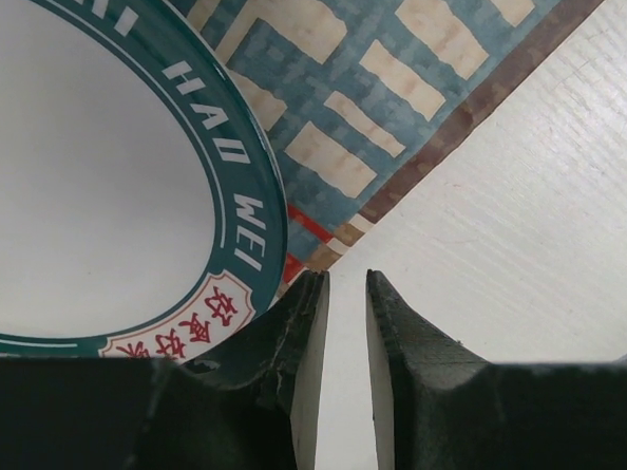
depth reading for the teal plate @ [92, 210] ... 6.3 inches
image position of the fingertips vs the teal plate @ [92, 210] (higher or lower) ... lower
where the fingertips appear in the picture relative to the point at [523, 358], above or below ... above
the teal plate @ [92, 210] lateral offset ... left by 3.5 inches
